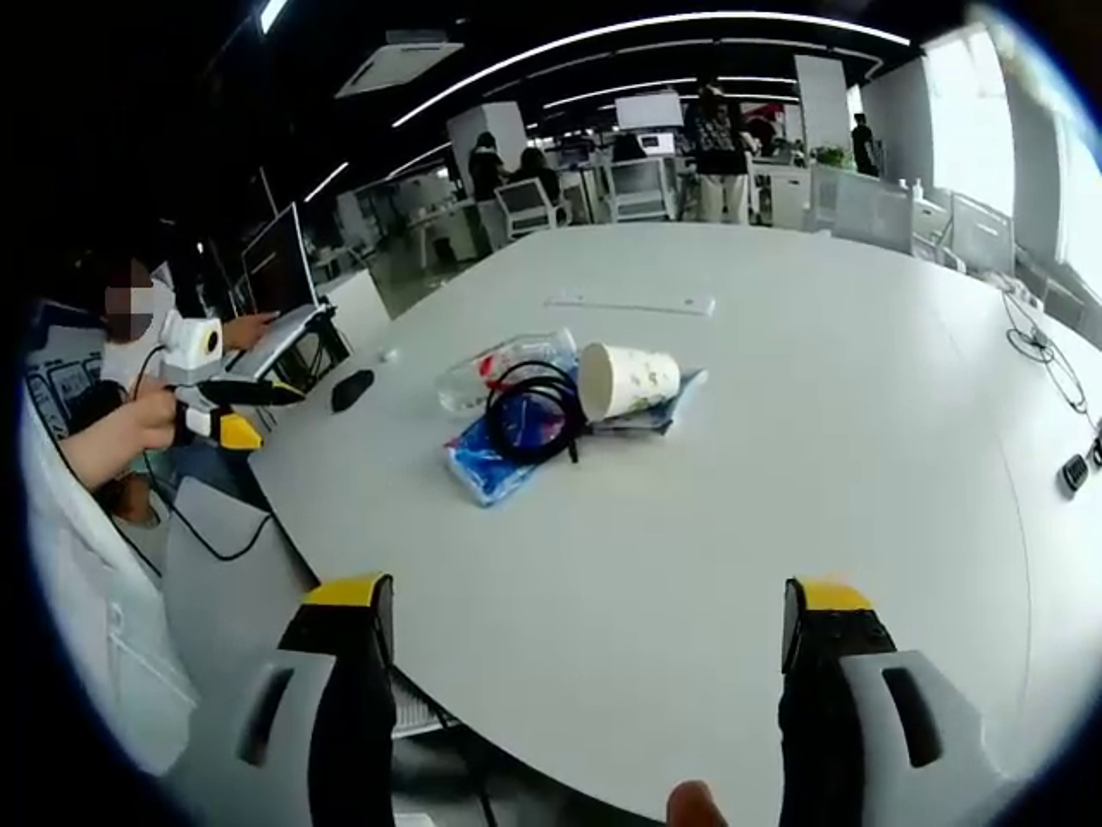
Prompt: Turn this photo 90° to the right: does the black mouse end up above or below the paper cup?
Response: above

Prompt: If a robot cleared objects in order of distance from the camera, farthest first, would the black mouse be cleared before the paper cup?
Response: yes

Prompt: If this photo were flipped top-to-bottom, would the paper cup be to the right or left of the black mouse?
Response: right

